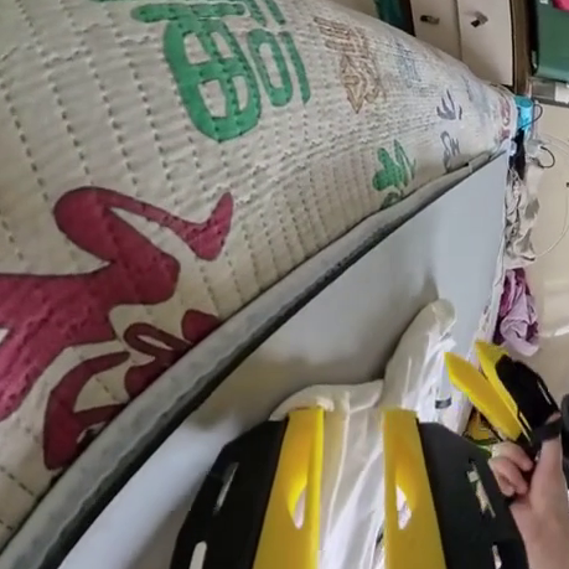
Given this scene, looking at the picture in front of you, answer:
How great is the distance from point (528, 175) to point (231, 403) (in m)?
1.35

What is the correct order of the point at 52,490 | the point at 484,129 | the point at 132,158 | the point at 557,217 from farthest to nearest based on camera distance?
the point at 557,217 > the point at 484,129 > the point at 132,158 > the point at 52,490

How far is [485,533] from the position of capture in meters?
0.05

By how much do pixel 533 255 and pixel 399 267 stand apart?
118.2 centimetres

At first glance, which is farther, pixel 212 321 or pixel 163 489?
pixel 212 321

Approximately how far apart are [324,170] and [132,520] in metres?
0.18

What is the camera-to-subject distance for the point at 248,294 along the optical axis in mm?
143

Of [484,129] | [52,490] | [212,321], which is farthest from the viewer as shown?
[484,129]

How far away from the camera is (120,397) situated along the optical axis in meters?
0.10

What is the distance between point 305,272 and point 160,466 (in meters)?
0.11

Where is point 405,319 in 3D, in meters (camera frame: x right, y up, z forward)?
(0.097, -0.025, 0.268)

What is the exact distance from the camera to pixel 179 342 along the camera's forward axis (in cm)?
11.7

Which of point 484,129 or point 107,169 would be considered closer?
point 107,169

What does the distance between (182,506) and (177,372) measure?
0.146 feet

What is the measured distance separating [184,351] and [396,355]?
6.53 inches

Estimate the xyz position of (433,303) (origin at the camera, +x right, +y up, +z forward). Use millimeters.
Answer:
(139, -12, 311)

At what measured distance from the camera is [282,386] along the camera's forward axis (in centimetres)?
14.1

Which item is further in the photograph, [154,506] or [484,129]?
[484,129]

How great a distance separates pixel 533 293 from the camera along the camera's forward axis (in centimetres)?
150.5

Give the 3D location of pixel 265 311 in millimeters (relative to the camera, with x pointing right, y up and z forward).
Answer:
(-8, -11, 143)

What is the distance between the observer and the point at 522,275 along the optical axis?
139.6 centimetres

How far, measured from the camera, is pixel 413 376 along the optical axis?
0.23 metres

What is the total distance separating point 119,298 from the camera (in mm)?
100
